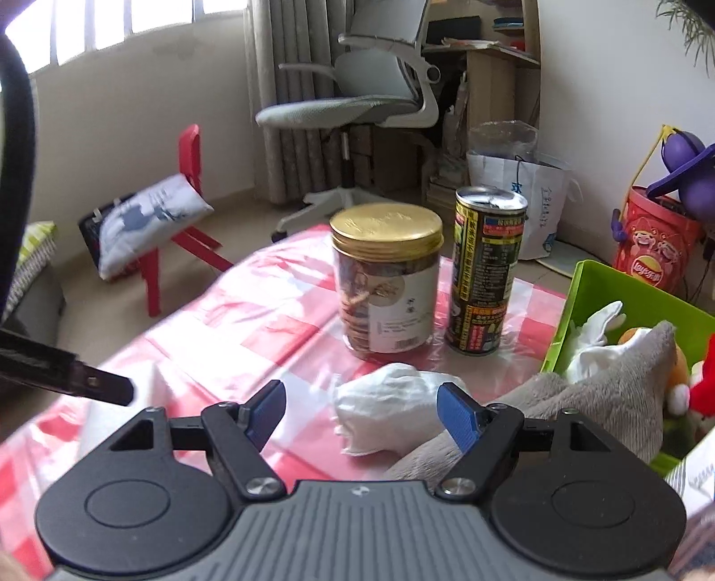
[request] When you look at this picture and think about how far things are from the camera, which would you say is nearer, the tall black-and-yellow can seen at column 485, row 273 or the surface at column 199, row 307? Answer in a sentence.
[reply] Of the tall black-and-yellow can seen at column 485, row 273 and the surface at column 199, row 307, the lower depth value goes to the tall black-and-yellow can seen at column 485, row 273.
[request] Estimate depth: the crumpled cloth seen at column 393, row 411. Answer in a sentence.
[reply] Along the camera's viewing axis, the crumpled cloth seen at column 393, row 411 is 177 mm out.
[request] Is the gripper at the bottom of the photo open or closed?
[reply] The gripper is open.
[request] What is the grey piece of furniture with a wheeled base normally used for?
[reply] Sitting at a desk
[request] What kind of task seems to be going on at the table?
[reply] Picking up or sorting household items
[request] Which would the camera see as farther away: the grey office chair seen at column 358, row 103 or the gold lid seen at column 386, row 223? Answer in a sentence.
[reply] Between the grey office chair seen at column 358, row 103 and the gold lid seen at column 386, row 223, the object deeper in the scene is the grey office chair.
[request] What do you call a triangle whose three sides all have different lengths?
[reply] A scalene triangle
